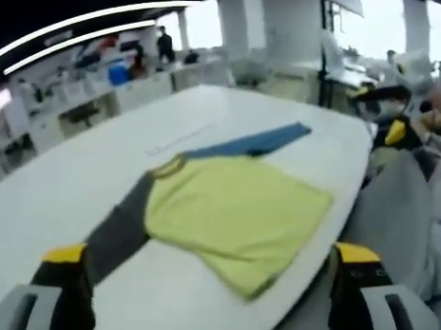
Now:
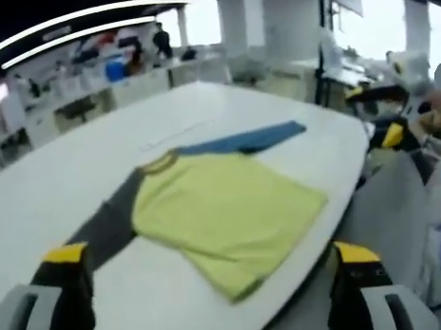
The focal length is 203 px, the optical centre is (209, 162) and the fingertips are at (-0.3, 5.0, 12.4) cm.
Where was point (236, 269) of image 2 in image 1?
[250, 268]
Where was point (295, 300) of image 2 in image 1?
[306, 297]
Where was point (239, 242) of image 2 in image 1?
[251, 242]
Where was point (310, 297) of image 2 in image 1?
[320, 294]
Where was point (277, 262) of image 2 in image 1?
[287, 261]
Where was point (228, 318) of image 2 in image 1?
[241, 316]
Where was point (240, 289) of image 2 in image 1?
[255, 288]
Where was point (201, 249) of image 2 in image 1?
[216, 250]
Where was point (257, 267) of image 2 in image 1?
[272, 265]
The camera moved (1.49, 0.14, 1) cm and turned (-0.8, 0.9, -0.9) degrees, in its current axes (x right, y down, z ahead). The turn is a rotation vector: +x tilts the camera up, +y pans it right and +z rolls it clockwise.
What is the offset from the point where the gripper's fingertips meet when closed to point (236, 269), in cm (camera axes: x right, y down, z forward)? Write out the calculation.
Match in image 1: (250, 268)
Lens distortion: too large to triangulate
Depth by eye ~ 28.4 cm
Right of the camera ~ 4.2 cm
Down from the camera ~ 16.8 cm
From the fingertips = (right, down, depth) - fingertips = (4.2, 16.8, 28.4) - (-0.3, 5.0, 12.4) = (4.5, 11.8, 16.0) cm
Would the fingertips close on that exact spot? no
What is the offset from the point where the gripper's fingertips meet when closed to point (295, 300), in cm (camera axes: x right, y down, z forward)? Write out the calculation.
Match in image 1: (306, 297)
Lens distortion: too large to triangulate
Depth by eye ~ 24.1 cm
Right of the camera ~ 13.4 cm
Down from the camera ~ 21.5 cm
From the fingertips = (right, down, depth) - fingertips = (13.4, 21.5, 24.1) - (-0.3, 5.0, 12.4) = (13.7, 16.5, 11.7) cm
Would the fingertips close on that exact spot? no
